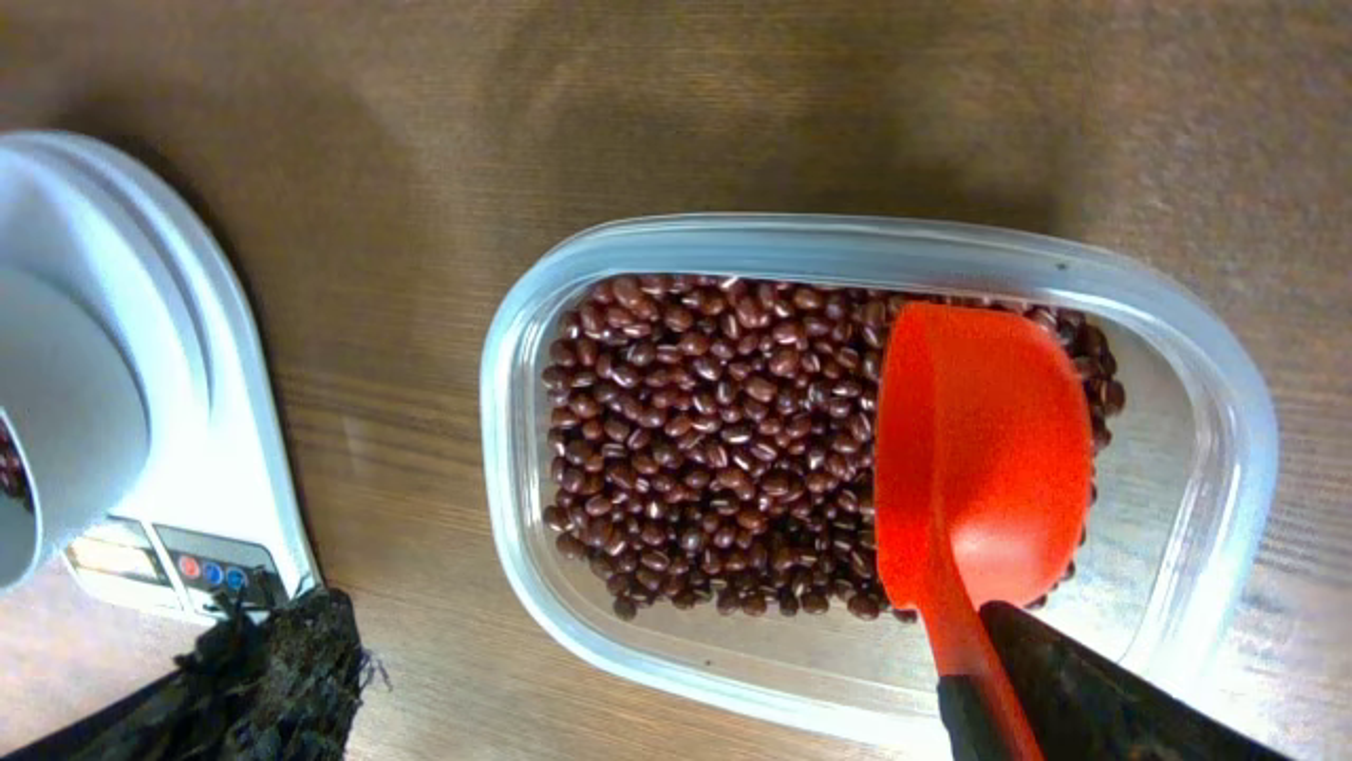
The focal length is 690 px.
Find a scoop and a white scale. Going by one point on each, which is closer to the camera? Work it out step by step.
Scoop: at (983, 451), depth ≈ 11.2 cm
White scale: at (199, 537), depth ≈ 29.8 cm
Depths: 11.2 < 29.8
Closer: scoop
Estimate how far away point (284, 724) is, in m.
0.08
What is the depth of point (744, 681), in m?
0.17
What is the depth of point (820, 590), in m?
0.19
